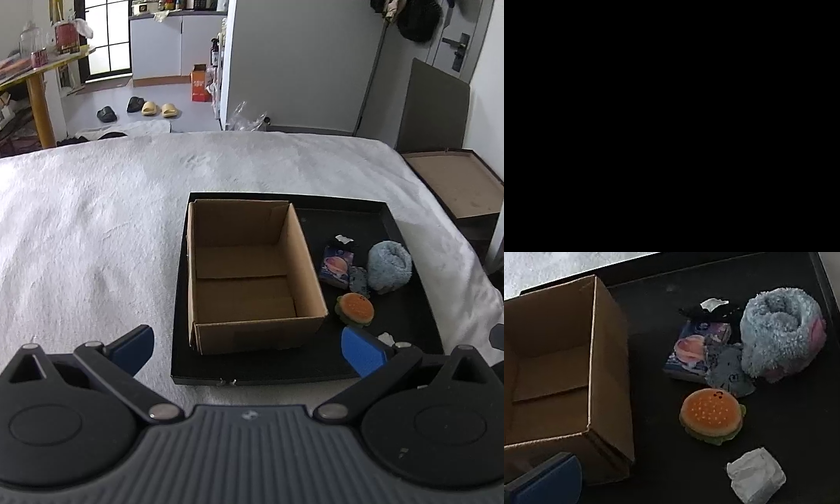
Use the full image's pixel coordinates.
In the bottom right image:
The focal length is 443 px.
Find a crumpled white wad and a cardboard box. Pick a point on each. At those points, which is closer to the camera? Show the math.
Crumpled white wad: at (756, 475), depth ≈ 33.6 cm
Cardboard box: at (544, 386), depth ≈ 45.6 cm
Comparison: 33.6 < 45.6
Closer to the camera: crumpled white wad
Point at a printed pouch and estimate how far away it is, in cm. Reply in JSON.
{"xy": [695, 351], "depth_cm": 43.4}
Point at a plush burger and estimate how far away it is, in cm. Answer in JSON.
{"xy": [713, 416], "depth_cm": 37.7}
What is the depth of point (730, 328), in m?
0.459
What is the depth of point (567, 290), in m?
0.443
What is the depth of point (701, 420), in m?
0.376
